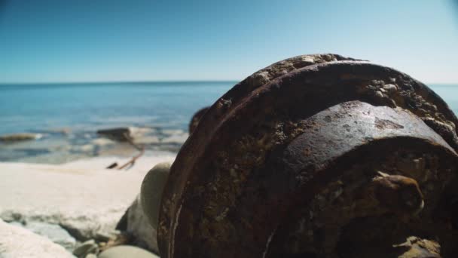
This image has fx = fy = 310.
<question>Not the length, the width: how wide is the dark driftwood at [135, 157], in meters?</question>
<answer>Close to 0.16 m.</answer>
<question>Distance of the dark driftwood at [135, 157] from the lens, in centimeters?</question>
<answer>Approximately 198 cm.</answer>
